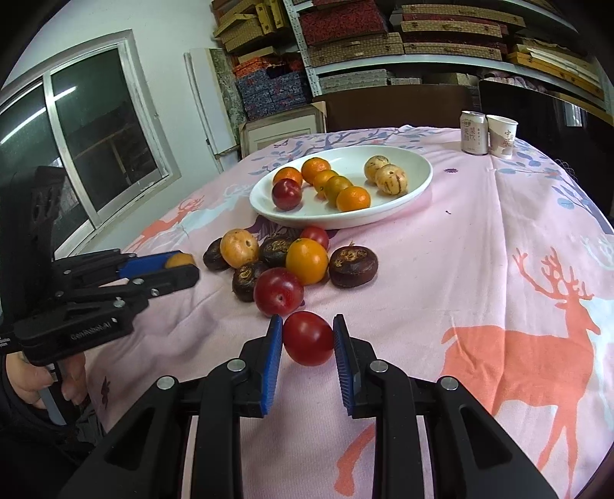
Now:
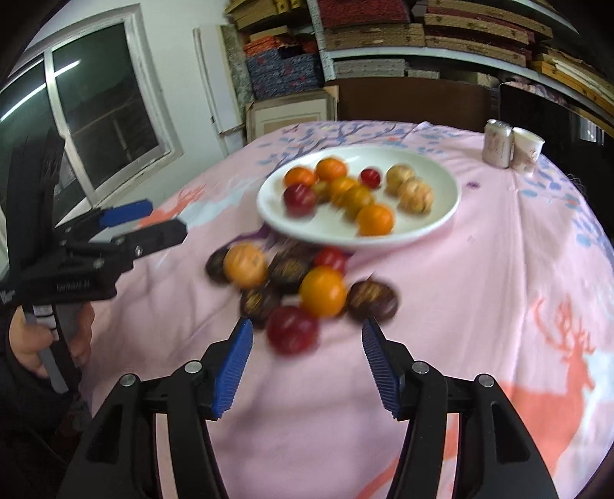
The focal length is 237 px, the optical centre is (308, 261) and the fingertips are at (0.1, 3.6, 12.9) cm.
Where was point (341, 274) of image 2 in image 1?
[324, 247]
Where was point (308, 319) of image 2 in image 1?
[293, 280]
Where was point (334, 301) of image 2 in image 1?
[317, 265]
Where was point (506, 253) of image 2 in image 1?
[484, 219]
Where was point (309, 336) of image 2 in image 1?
[294, 294]
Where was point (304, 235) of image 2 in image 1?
[290, 218]
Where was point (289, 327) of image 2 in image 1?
[273, 285]
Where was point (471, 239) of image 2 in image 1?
[448, 211]
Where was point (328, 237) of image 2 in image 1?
[311, 217]
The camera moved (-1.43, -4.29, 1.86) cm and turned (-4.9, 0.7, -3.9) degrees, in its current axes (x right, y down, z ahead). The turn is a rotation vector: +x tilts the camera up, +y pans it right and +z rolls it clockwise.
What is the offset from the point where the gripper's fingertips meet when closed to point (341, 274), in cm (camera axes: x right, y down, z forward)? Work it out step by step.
In image 1: (324, 247)
Lens distortion: small
Corrected for the turn = (324, 247) rotated by (4.9, -0.7, 3.9) degrees = (323, 228)
Shift in y = 228 - 274 = -46 px
Pixels from centre = 228 - 261 = -33 px
Depth = (focal length * move down - pixels from centre * move ahead) / shift = (237 * (-4.29) - (-33) * 1.86) / (-46) = (-1016.73 - (-61.38)) / (-46) = -955.35 / (-46) = 20.8 cm
Right of the camera = (x - centre x) * depth / focal length = (341 - 308) * 20.8 / 237 = 2.9 cm
Down from the camera = (y - centre y) * depth / focal length = (274 - 261) * 20.8 / 237 = 1.1 cm
From the fingertips = (right, down, depth) - fingertips = (2.9, 1.1, 20.8) - (0.1, 3.6, 12.9) = (2.8, -2.5, 7.9) cm
Would the fingertips close on that exact spot? no
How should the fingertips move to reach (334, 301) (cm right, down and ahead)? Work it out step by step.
In image 1: (317, 265)
Lens distortion: small
Corrected for the turn = (317, 265) rotated by (4.9, -0.7, 3.9) degrees = (315, 245)
Shift in y = 245 - 301 = -56 px
Pixels from centre = 245 - 261 = -16 px
Depth = (focal length * move down - pixels from centre * move ahead) / shift = (237 * (-4.29) - (-16) * 1.86) / (-56) = (-1016.73 - (-29.76)) / (-56) = -986.97 / (-56) = 17.6 cm
Right of the camera = (x - centre x) * depth / focal length = (334 - 308) * 17.6 / 237 = 1.9 cm
Down from the camera = (y - centre y) * depth / focal length = (301 - 261) * 17.6 / 237 = 3.0 cm
From the fingertips = (right, down, depth) - fingertips = (1.9, 3.0, 17.6) - (0.1, 3.6, 12.9) = (1.8, -0.6, 4.7) cm
Would the fingertips close on that exact spot? no
